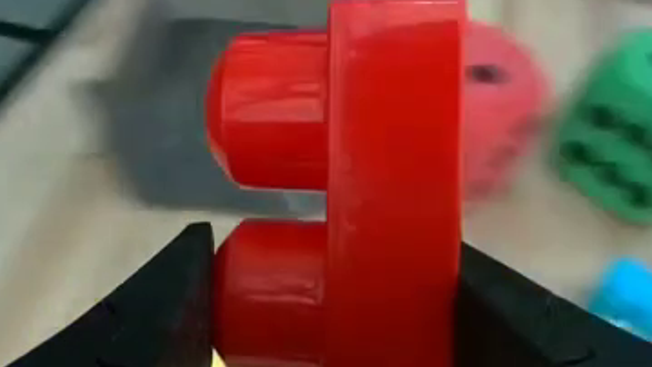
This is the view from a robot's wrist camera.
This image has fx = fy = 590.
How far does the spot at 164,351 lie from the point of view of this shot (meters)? That's 0.065 m.
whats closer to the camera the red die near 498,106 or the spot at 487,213 The red die near 498,106.
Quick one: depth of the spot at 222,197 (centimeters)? Looks like 32.7 cm.
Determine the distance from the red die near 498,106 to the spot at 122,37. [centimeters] It's about 27.0 cm.
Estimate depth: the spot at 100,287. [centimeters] Close to 29.0 cm.
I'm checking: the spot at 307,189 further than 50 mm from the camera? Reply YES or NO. YES.
